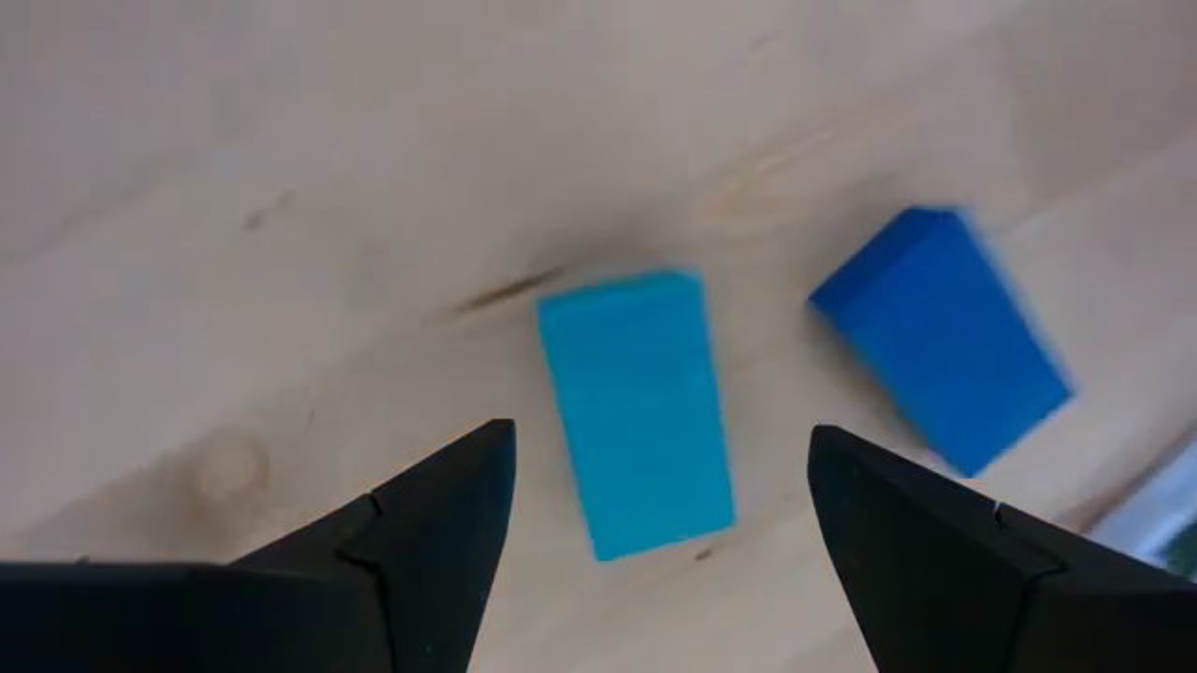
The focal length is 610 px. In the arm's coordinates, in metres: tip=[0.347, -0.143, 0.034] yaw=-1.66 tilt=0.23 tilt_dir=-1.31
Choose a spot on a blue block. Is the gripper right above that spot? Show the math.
Blue block: pixel (941, 337)
Going straight down, the gripper lands at: (624, 397)
Gap right in the picture ≈ 0.077 m
Gap up in the picture ≈ 0.010 m
Picture right, in the arm's axes = (cos(yaw), sin(yaw)) = (cos(-1.66), sin(-1.66)) = (-0.089, -0.996)
Picture up, in the arm's axes = (-sin(yaw), cos(yaw)) = (0.996, -0.089)
Move = gap right × picture right + gap up × picture up = 0.077 × (-0.089, -0.996) + 0.010 × (0.996, -0.089) = (0.003, -0.078) m
New position = tip + move = (0.347, -0.143) + (0.003, -0.078) = (0.350, -0.221) m
Length of the move = √(0.003² + (-0.078)²) = 0.078 m
Lined up (within 0.02 m)? 0.078 ≥ 0.02, so no
